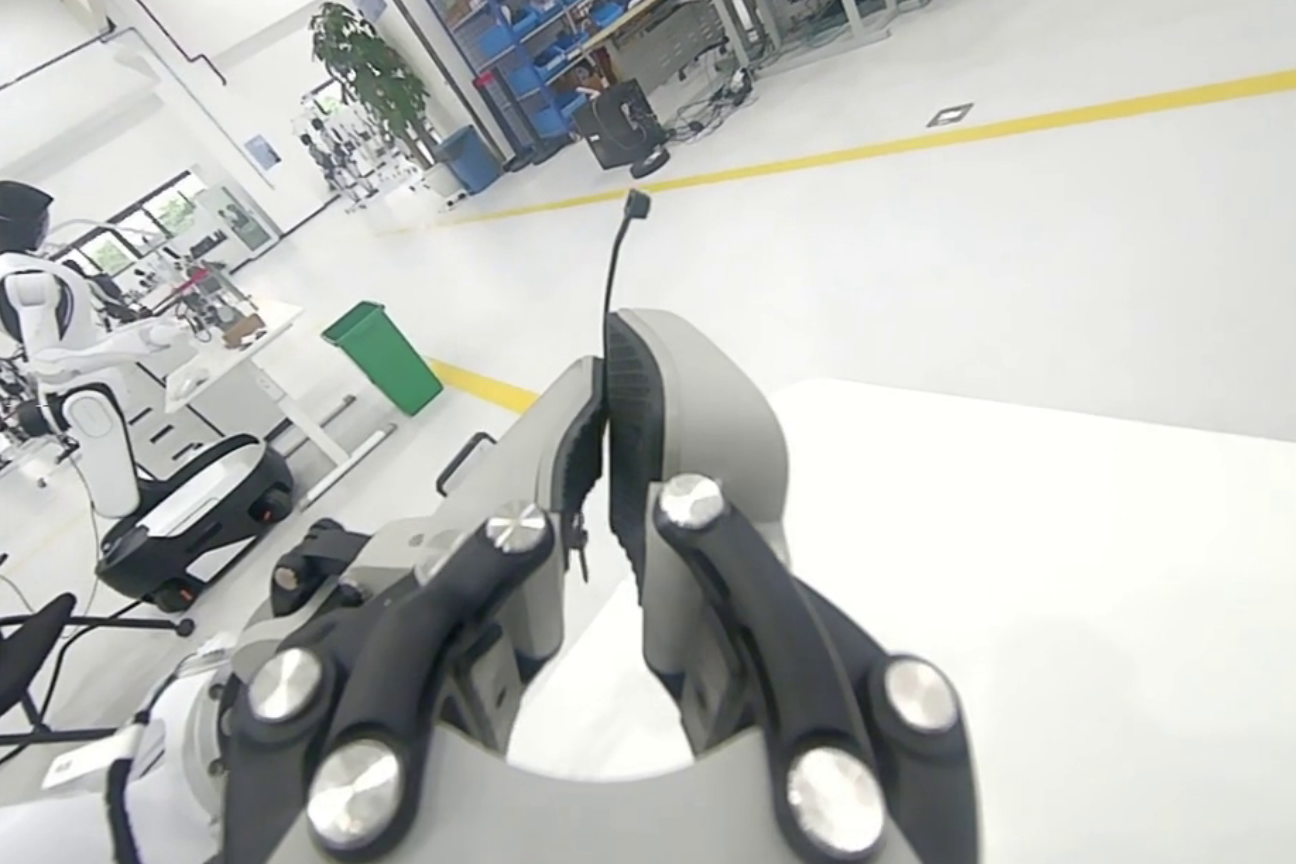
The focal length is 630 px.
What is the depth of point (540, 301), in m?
2.936
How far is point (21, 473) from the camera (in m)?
4.516
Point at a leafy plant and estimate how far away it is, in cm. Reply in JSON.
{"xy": [369, 71], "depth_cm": 507.5}
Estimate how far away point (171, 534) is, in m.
2.324
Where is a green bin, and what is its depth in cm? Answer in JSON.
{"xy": [362, 335], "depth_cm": 249.8}
